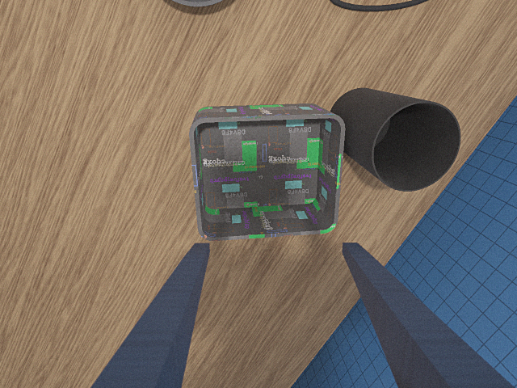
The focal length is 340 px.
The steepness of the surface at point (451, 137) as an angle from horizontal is 90 degrees.
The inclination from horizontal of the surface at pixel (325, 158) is 90 degrees.
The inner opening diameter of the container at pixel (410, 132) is 8.2 centimetres.
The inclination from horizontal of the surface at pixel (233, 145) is 0 degrees.
